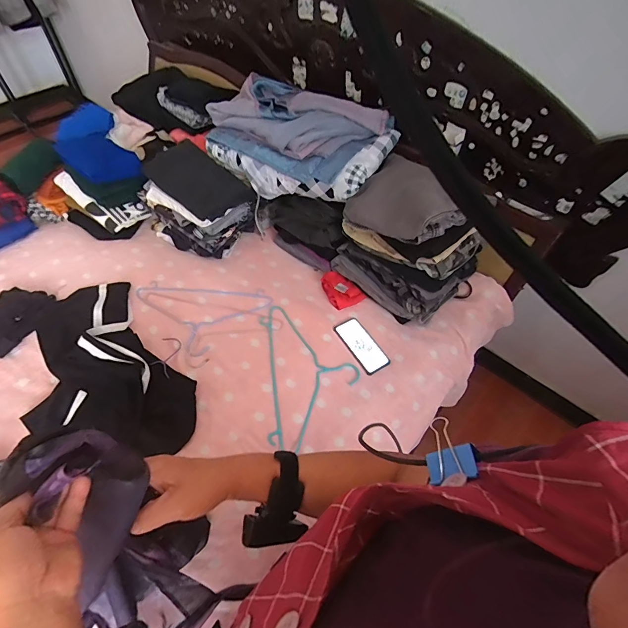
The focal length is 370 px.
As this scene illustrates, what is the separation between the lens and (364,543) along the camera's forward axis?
27.8 cm

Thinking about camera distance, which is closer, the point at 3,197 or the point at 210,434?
the point at 210,434

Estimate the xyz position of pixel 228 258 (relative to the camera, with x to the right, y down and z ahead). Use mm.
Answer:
(-280, -183, 1201)

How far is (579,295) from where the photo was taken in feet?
3.593

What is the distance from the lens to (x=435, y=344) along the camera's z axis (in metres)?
1.022

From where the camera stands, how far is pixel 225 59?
152.3cm

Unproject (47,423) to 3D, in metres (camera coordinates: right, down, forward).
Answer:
(-0.590, 0.243, 0.809)

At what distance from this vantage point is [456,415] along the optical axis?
5.144 feet

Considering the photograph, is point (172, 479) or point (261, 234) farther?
point (261, 234)

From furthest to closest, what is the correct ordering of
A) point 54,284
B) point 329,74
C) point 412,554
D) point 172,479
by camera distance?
1. point 329,74
2. point 54,284
3. point 172,479
4. point 412,554

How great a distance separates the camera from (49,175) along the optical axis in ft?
3.945

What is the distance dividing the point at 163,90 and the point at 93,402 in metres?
1.089

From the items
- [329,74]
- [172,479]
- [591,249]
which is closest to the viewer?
[172,479]

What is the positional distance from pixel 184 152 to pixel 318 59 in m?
0.541

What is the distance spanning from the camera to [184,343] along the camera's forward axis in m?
0.974

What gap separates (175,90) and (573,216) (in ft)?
4.713

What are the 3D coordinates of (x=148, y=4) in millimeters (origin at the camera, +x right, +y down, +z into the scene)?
(-716, -1339, 1582)

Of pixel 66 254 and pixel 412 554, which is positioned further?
pixel 66 254

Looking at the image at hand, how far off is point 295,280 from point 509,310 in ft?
2.080

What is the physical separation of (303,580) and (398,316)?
838 millimetres

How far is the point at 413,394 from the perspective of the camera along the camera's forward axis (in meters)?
0.937

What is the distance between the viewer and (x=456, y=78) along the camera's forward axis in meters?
0.973

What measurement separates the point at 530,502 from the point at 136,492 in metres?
0.316
